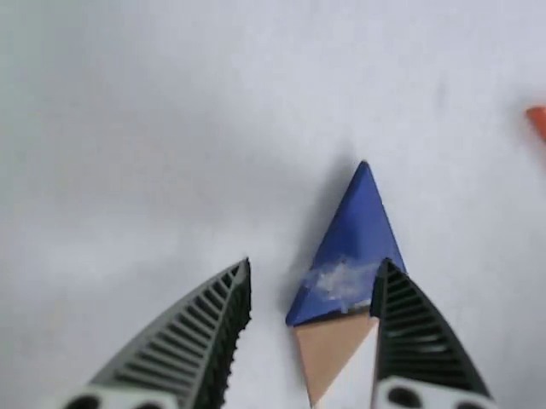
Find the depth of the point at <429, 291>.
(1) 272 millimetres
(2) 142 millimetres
2
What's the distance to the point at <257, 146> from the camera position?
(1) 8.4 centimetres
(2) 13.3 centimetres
2
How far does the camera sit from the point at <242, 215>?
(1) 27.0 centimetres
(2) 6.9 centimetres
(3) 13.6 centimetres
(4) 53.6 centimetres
3
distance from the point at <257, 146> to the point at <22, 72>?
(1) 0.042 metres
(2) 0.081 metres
2
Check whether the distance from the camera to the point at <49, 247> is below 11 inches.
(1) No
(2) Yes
2
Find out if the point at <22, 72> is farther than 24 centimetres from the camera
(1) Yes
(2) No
2
